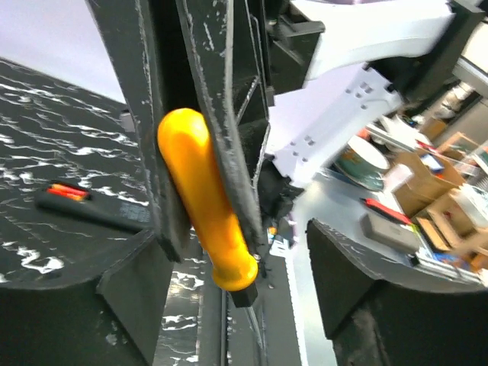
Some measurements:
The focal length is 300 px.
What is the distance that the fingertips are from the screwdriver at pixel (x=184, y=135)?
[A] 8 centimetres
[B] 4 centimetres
A
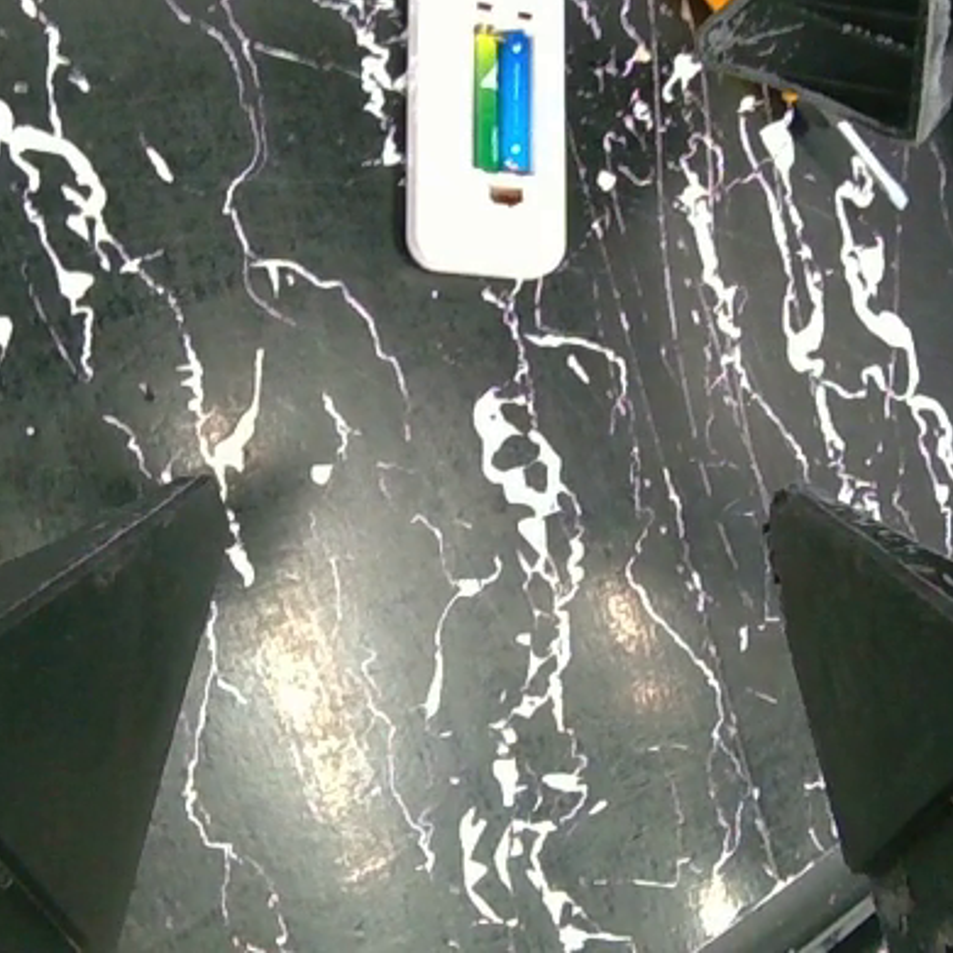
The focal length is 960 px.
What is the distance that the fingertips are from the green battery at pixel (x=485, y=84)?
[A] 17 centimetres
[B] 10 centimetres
A
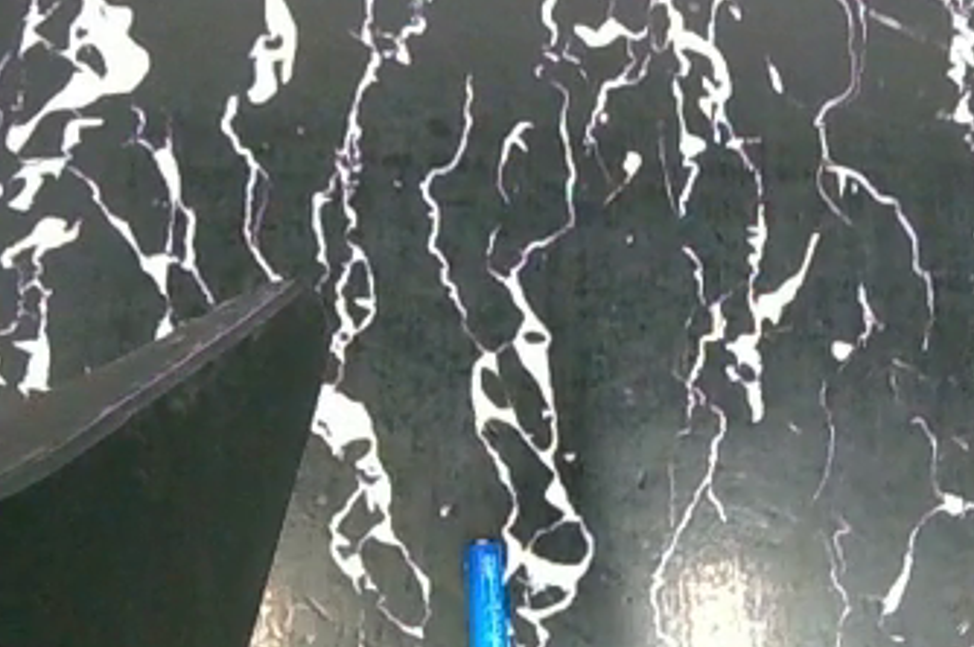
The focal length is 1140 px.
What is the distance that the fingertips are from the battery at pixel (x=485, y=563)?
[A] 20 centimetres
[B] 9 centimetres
A
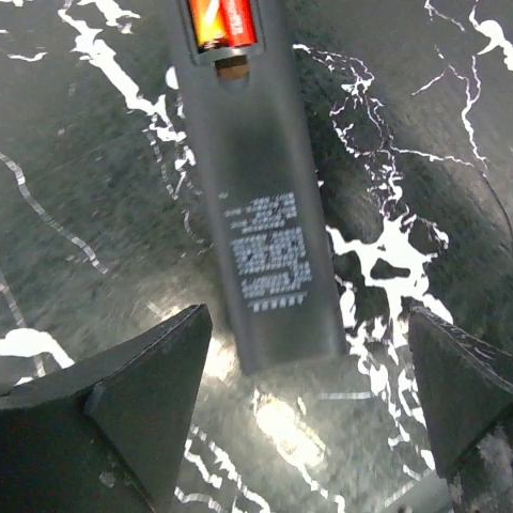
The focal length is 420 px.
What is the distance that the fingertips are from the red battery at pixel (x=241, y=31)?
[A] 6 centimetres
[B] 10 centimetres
B
